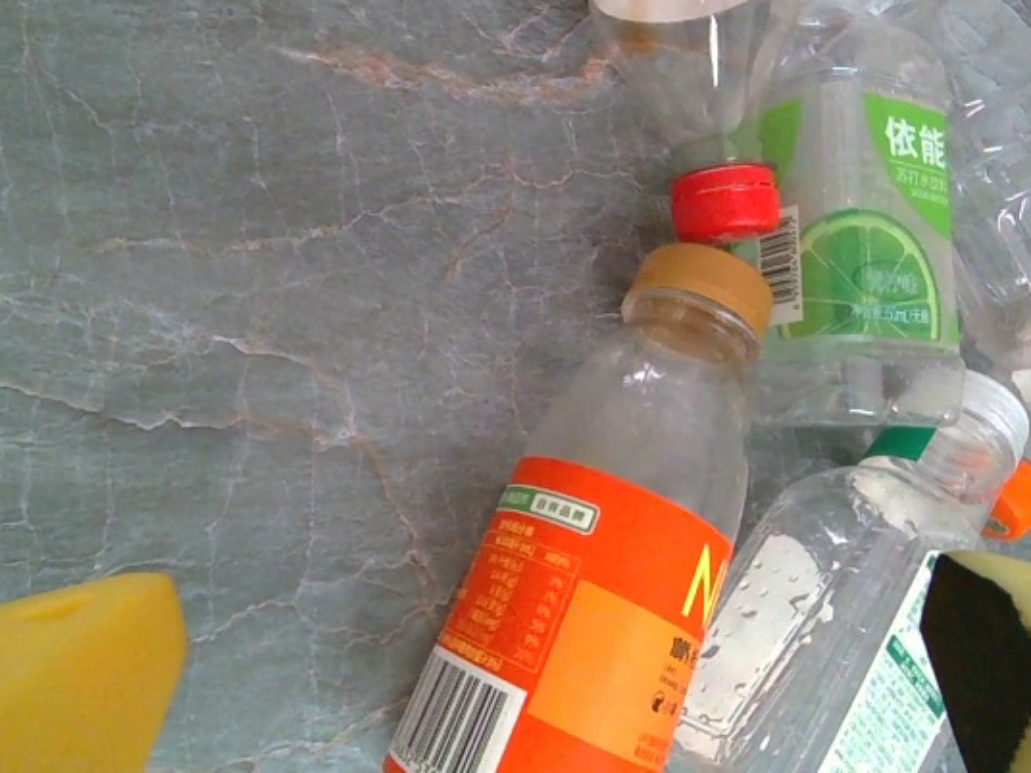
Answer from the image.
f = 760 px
1. Is the breadth of the red cap near column 724, row 204 smaller than 1.7 cm? Format: JSON
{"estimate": false}
2. Determine the distance from the orange label near column 560, row 666 to the orange cap near column 1026, row 498. Use centimeters. Format: JSON
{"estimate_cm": 19.7}
3. Looking at this photo, what's the depth of the orange label near column 560, row 666 (centimeters)? Format: JSON
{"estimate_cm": 15.0}
